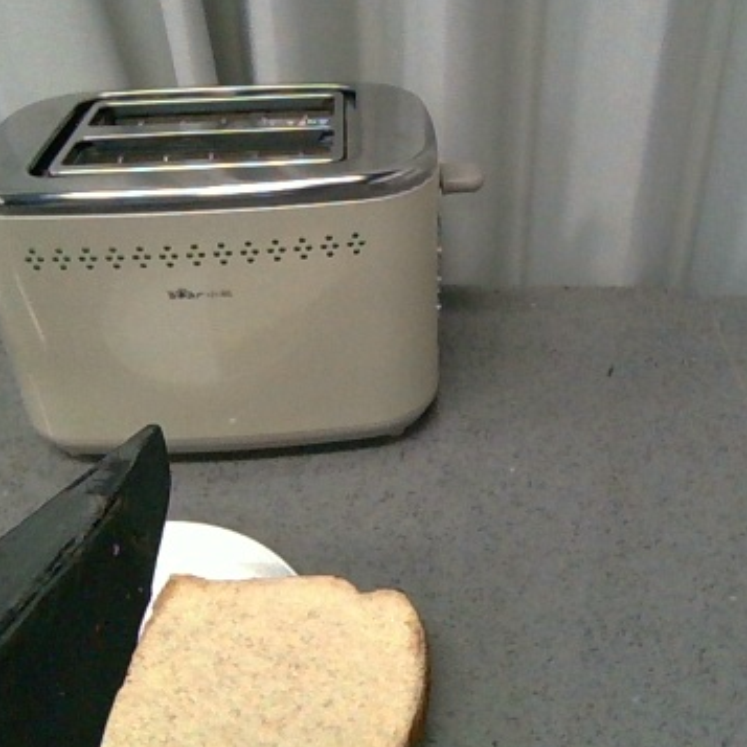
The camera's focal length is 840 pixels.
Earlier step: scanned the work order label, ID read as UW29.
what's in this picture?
A beige toaster with a metal top sits on a speckled grey counter in front of a pale curtain, with a slice of bread on a white plate and a dark gripper finger in the foreground.
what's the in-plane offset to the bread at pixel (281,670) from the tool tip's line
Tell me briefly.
Translate 7.0 cm to the left and 25.8 cm down.
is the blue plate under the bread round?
plate is white, not blue
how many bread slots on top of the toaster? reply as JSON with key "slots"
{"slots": 2}
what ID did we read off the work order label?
The work order label ID was UW29.
